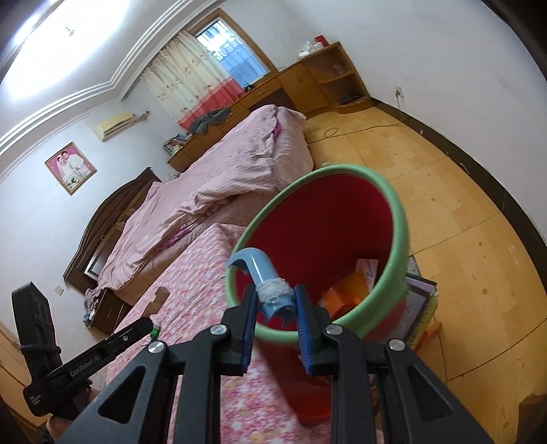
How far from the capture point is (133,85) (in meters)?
2.370

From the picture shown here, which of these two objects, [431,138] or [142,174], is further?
[142,174]

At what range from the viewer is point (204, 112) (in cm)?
286.6

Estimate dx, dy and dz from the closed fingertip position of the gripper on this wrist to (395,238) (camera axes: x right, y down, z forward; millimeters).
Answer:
(110, -36, 41)

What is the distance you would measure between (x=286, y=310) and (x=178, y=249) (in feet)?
3.303

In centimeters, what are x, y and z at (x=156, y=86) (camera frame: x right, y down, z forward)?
(-200.4, -256.6, 243.3)

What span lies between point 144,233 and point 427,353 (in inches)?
75.34

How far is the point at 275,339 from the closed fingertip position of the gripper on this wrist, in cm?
8.6

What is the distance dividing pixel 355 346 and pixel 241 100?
3.195 metres

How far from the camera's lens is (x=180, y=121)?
2.953 meters

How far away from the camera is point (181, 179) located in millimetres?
2092

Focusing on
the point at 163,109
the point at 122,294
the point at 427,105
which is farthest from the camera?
the point at 163,109

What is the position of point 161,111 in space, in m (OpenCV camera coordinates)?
(-2.031, -2.265, 2.864)

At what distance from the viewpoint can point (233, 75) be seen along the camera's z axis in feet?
8.484

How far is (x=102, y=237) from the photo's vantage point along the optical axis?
1.826 m

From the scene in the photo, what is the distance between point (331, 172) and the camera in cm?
28.5

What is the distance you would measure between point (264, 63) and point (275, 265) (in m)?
3.357

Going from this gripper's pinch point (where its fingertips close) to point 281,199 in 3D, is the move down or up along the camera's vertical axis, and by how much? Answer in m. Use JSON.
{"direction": "up", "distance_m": 0.099}

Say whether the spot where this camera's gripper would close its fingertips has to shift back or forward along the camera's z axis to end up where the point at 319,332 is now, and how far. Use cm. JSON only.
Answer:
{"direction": "back", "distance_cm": 5.2}

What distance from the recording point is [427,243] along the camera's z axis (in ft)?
2.209

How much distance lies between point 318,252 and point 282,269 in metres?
0.085

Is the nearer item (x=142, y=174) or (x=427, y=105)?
(x=427, y=105)

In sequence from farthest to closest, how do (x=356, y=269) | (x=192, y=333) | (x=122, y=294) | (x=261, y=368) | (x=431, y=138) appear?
1. (x=122, y=294)
2. (x=431, y=138)
3. (x=356, y=269)
4. (x=192, y=333)
5. (x=261, y=368)

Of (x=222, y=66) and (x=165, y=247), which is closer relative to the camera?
(x=165, y=247)

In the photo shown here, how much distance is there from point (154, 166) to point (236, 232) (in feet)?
10.745

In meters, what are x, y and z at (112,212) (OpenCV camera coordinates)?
(-2.014, -0.307, 2.041)

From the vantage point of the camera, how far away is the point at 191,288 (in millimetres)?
362
